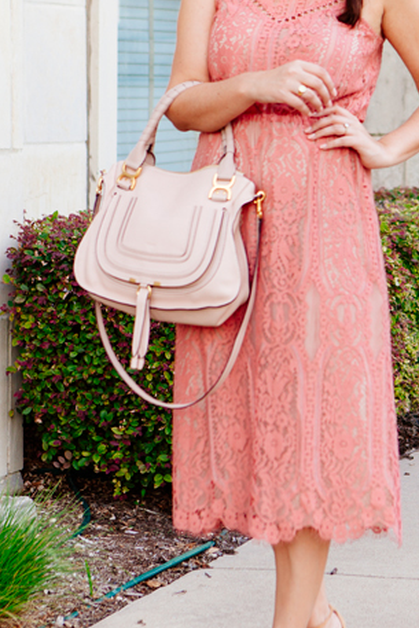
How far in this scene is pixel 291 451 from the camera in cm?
337

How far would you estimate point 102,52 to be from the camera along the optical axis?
679 centimetres

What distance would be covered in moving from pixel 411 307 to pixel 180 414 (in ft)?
9.35

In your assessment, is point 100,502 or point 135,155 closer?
point 135,155

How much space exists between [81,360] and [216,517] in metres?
1.95

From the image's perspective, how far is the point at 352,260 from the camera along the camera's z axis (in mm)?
3380

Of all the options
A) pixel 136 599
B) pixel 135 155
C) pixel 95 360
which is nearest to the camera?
pixel 135 155

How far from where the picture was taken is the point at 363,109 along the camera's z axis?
3.56 meters

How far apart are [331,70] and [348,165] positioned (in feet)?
0.70

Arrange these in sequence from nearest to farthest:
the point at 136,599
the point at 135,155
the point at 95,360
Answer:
the point at 135,155 < the point at 136,599 < the point at 95,360

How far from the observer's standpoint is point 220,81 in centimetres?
337

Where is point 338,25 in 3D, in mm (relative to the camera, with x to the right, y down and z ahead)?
(285, -638, 3381)

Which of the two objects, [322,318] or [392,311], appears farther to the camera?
[392,311]

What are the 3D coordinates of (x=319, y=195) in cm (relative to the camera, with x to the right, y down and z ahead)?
(24, -26, 336)

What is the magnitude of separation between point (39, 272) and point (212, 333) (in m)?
1.99

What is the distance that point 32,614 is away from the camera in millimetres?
4189

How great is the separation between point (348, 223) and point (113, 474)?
2.36 m

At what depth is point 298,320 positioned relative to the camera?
3355 millimetres

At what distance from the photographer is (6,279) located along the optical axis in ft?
17.6

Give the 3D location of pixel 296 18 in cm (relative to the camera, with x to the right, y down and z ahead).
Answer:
(19, -65, 339)

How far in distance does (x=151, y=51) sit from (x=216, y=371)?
14.8ft

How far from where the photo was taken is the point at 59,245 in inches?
210

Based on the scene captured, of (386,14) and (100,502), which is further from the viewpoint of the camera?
(100,502)
